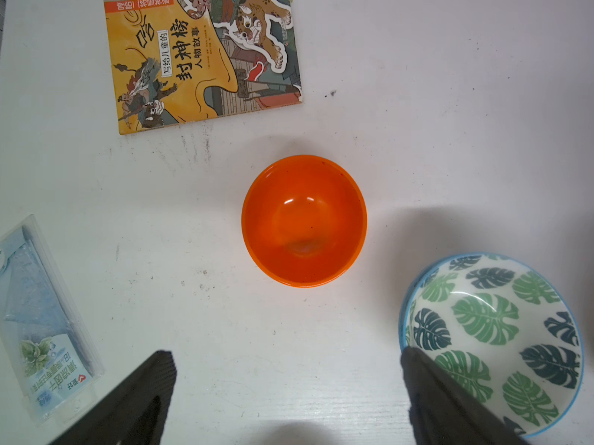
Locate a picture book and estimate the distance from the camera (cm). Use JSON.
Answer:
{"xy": [206, 62], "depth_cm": 30.1}

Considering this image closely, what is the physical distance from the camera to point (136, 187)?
0.965ft

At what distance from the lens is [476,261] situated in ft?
0.683

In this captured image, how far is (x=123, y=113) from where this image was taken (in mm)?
302

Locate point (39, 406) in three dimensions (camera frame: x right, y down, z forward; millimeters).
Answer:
(-281, 189, 265)

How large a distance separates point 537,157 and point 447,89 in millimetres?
116

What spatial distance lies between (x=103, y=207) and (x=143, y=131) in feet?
0.327

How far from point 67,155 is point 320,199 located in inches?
12.63

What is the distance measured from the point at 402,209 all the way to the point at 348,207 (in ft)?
0.245

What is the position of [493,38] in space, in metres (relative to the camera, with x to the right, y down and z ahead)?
(0.228, -0.200, 0.296)

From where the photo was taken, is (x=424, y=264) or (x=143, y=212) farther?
(x=143, y=212)

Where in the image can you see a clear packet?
(36, 320)

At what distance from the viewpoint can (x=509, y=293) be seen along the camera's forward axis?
219mm

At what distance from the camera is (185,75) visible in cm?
30.1

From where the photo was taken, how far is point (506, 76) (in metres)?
0.289

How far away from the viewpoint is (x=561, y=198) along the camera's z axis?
0.269 metres

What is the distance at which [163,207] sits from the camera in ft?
0.948

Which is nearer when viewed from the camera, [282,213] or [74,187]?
[282,213]
